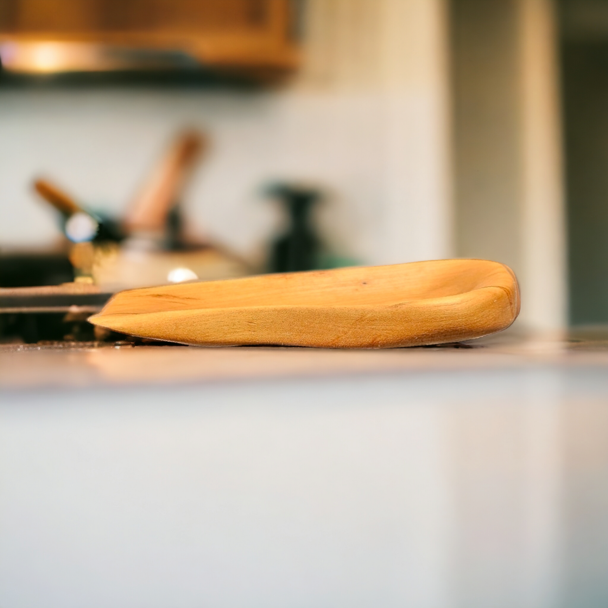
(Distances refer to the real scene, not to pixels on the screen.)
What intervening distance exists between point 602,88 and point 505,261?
1.54ft

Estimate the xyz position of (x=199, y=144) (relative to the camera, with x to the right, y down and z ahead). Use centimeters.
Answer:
(-22, -34, 106)

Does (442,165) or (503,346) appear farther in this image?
(442,165)

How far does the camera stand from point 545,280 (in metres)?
1.15

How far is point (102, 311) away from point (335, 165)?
2.91ft

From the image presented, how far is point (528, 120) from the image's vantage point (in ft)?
3.72

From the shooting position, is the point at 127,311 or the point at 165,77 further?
the point at 165,77

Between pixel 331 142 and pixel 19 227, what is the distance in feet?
2.26

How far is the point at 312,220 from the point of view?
3.66 feet

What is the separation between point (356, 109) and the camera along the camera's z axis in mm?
1120

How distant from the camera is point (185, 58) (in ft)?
3.32

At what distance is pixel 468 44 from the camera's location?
1.14 m

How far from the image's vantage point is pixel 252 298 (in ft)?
1.16

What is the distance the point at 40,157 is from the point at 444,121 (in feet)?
2.91

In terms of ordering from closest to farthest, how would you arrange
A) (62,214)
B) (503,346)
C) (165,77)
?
(503,346) < (62,214) < (165,77)

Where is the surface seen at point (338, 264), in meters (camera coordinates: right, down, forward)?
(0.08, -0.09, 1.12)

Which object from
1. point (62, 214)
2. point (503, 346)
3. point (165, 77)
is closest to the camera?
point (503, 346)

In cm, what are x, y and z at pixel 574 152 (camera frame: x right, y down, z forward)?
(63, -36, 116)

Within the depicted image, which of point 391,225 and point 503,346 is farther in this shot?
point 391,225

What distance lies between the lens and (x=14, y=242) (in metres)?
1.02

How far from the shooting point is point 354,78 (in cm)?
112

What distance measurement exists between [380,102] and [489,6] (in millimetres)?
336

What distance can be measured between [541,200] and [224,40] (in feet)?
2.53
